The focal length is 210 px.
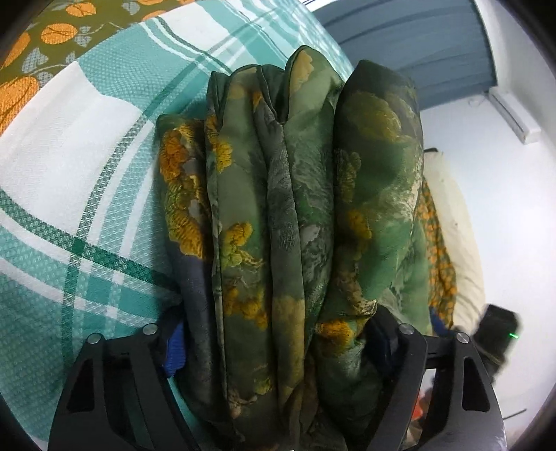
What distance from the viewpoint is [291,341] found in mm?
68

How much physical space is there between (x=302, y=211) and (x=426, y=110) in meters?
2.845

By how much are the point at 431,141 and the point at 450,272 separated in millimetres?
1416

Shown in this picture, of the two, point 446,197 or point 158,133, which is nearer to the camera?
point 158,133

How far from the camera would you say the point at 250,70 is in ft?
0.275

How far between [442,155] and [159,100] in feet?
7.112

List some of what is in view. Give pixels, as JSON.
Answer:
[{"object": "green-and-gold patterned silk garment", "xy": [288, 208]}, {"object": "teal plaid bedspread", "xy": [69, 194]}]

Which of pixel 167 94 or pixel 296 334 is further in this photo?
pixel 167 94

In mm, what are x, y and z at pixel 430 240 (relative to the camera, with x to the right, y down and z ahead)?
(958, 49, 1085)

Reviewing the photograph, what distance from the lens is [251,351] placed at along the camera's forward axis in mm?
69

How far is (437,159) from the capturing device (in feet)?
4.728

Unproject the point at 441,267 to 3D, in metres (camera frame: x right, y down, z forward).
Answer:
(1.068, 0.228, 1.068)

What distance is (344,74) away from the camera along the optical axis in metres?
0.670

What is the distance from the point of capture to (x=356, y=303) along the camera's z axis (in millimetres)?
68

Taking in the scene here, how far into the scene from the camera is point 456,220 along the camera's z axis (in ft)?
3.865

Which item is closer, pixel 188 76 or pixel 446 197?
pixel 188 76

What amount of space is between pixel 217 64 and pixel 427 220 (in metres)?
1.423

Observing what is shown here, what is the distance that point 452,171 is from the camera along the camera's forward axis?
132.7cm
